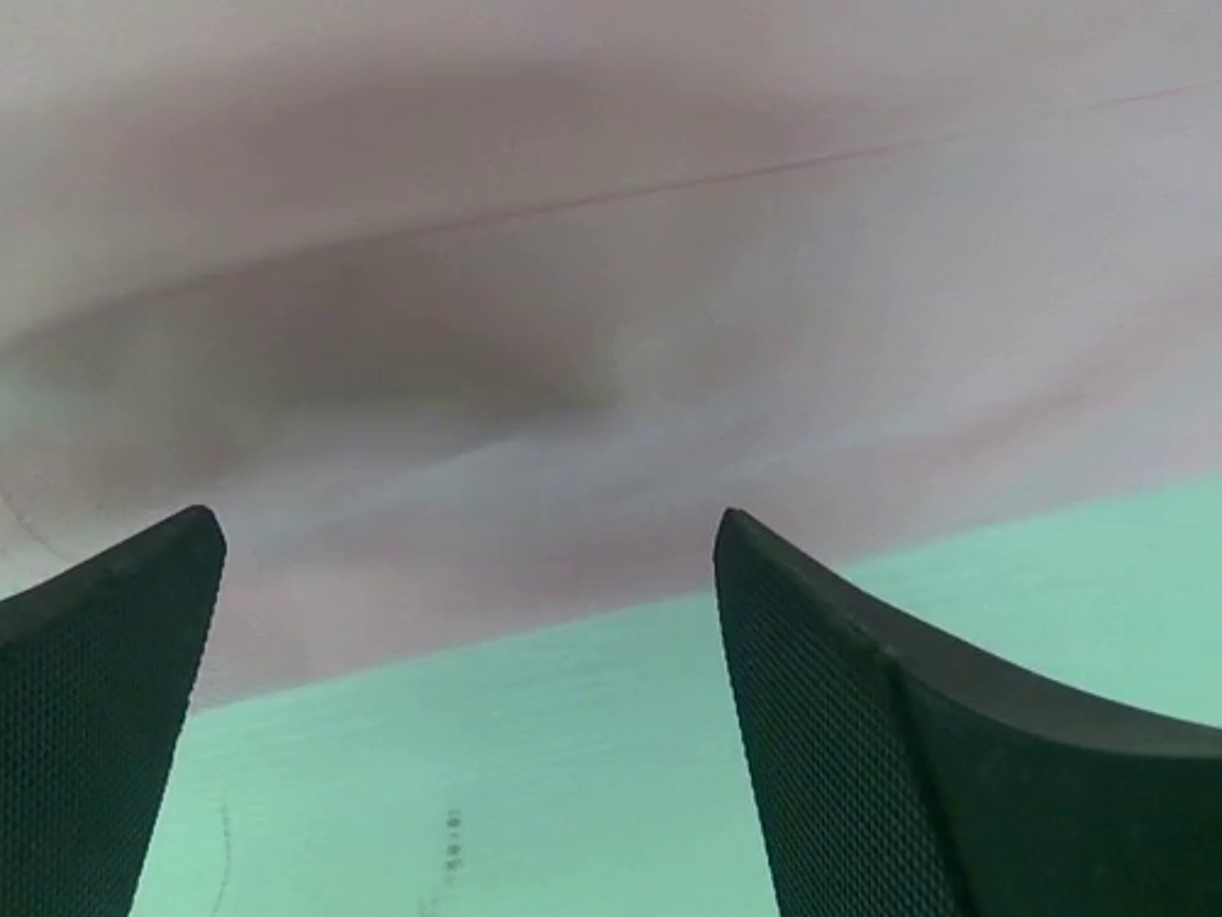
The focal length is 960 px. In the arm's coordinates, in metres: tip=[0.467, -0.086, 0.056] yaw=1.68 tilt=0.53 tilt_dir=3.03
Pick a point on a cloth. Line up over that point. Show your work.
Cloth: at (464, 206)
Where the gripper would land: (444, 427)
Gap right in the picture ≈ 0.005 m
Gap up in the picture ≈ 0.043 m
Picture right, in the arm's axes = (cos(yaw), sin(yaw)) = (cos(1.68), sin(1.68)) = (-0.109, 0.994)
Picture up, in the arm's axes = (-sin(yaw), cos(yaw)) = (-0.994, -0.109)
Move = gap right × picture right + gap up × picture up = 0.005 × (-0.109, 0.994) + 0.043 × (-0.994, -0.109) = (-0.043, 0.000) m
Goal = tip + move = (0.467, -0.086) + (-0.043, 0.000) = (0.424, -0.086) m
Length of the move = √((-0.043)² + 0.000²) = 0.043 m
Already lined up (within 0.02 m)? 0.043 ≥ 0.02, so no
